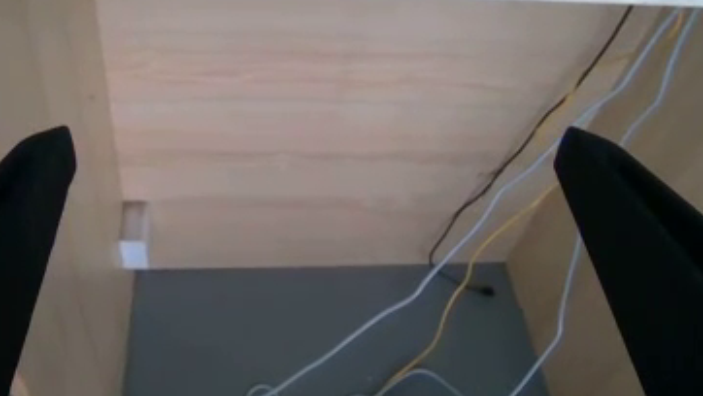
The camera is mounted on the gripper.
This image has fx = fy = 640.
> Of the point at [76, 82] and the point at [542, 385], which is a longer way from the camera? Answer in a sentence.
Looking at the point at [76, 82] and the point at [542, 385], the one further back is the point at [542, 385].
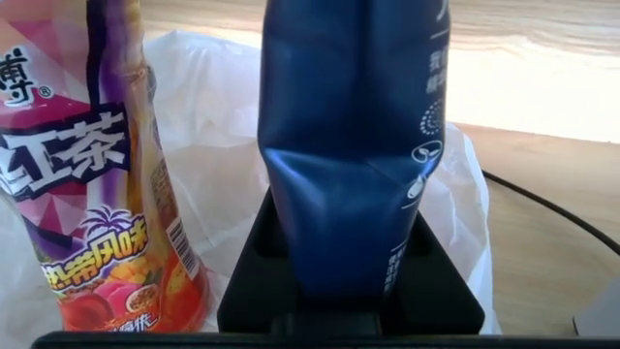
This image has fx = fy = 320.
> Of the point at [162, 300] and the point at [129, 166], which is a longer way from the camera? Answer in a sentence.
Looking at the point at [162, 300] and the point at [129, 166], the one further back is the point at [162, 300].
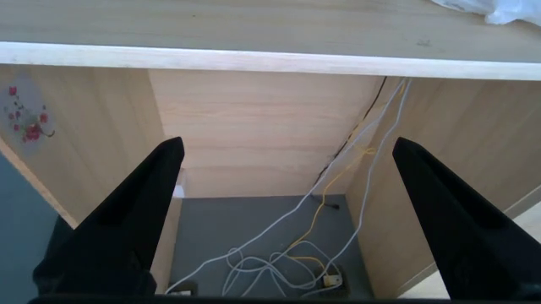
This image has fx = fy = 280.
> Of the point at [64, 17] and the point at [292, 81], which is a longer way from the camera? Answer in a sentence.
Looking at the point at [64, 17] and the point at [292, 81], the one further back is the point at [292, 81].
